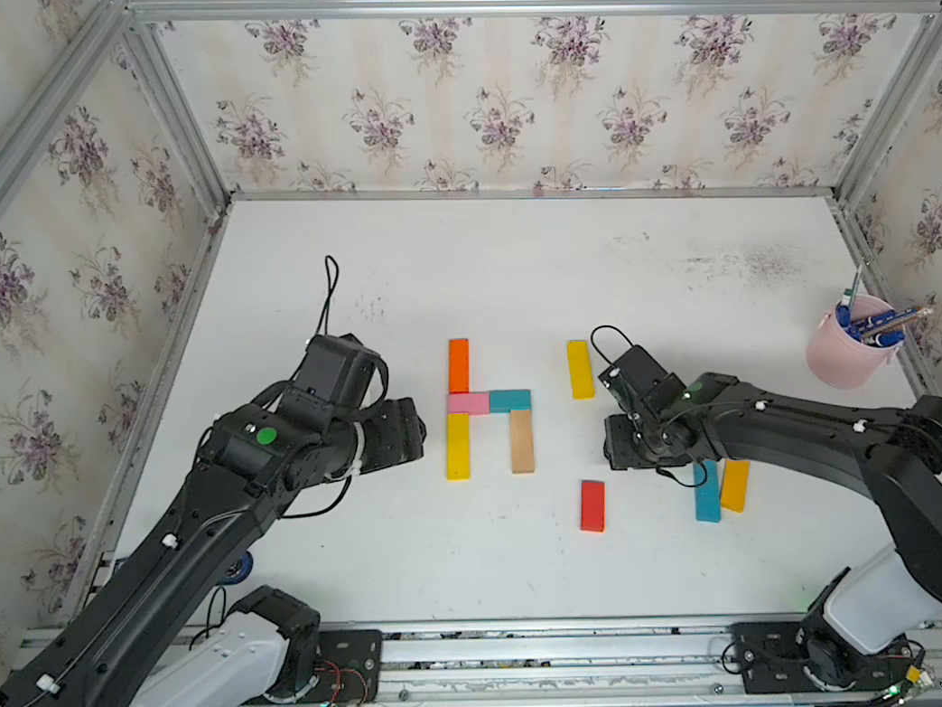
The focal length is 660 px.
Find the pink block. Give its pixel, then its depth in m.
(457, 400), 0.968 m
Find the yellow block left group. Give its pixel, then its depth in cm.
(459, 426), 93.3 cm
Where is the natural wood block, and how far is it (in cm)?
(523, 429), 92.5 cm
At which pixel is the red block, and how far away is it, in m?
(592, 493), 0.869 m
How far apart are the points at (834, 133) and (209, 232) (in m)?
1.158
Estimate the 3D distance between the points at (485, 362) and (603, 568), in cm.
32.9
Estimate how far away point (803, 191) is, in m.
1.280
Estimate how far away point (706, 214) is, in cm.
121.8
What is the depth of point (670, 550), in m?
0.828
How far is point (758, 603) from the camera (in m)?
0.797
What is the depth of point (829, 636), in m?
0.656
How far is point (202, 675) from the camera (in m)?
0.547
